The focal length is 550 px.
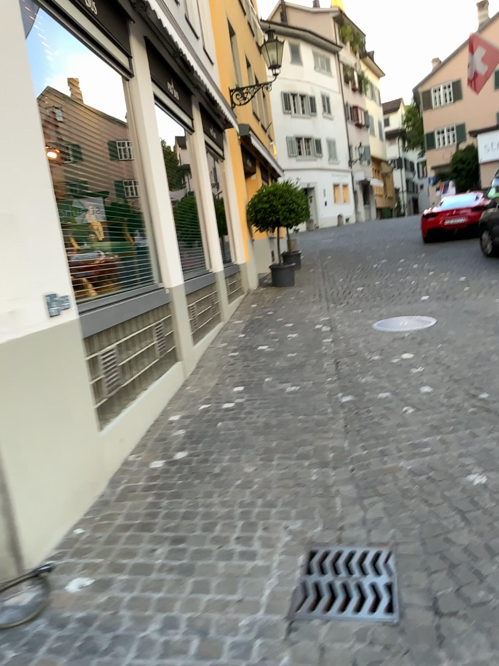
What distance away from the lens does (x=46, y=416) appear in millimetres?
2703

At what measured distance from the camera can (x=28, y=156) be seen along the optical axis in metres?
2.75

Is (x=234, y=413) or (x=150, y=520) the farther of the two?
(x=234, y=413)

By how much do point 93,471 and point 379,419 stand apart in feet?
6.37

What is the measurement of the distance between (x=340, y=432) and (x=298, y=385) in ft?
3.64

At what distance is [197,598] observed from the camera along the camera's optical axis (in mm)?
2158

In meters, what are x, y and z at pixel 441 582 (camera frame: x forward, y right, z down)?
(2.11, 0.74, 0.98)

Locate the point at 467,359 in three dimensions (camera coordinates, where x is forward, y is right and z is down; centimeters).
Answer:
(483, 192, 29)

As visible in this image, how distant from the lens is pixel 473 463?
3.04 m

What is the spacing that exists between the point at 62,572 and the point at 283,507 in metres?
1.09

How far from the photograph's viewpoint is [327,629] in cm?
195

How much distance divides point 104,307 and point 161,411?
1.18 meters

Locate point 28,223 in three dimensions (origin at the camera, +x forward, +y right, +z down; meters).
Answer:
(2.75, -1.09, -0.51)

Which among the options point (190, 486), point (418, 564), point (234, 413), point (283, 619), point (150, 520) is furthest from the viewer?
point (234, 413)

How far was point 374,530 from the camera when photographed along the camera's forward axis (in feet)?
8.33

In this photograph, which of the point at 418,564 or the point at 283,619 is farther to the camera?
the point at 418,564

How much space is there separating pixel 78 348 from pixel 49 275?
0.44m

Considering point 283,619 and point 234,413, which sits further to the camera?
point 234,413

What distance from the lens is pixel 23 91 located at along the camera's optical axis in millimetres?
2799

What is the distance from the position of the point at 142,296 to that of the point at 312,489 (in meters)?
2.25

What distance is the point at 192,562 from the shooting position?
7.89 feet

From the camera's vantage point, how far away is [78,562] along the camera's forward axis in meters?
2.46

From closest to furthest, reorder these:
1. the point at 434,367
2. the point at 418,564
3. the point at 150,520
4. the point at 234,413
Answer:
the point at 418,564
the point at 150,520
the point at 234,413
the point at 434,367
